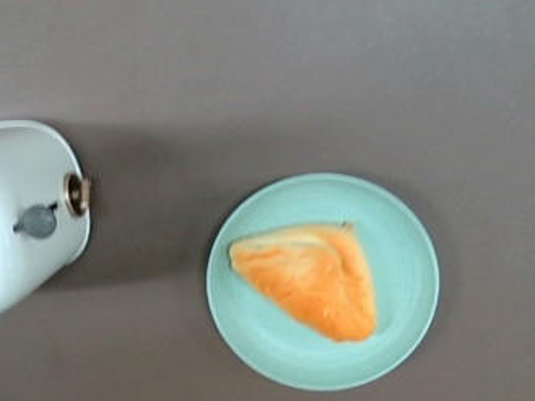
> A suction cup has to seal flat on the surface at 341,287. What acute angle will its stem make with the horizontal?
51°
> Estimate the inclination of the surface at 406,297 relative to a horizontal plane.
7°
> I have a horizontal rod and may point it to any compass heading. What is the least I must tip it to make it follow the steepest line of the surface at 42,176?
90°
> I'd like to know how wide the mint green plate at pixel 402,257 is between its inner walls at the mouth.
0.190 metres
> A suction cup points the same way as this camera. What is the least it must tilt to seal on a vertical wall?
77°
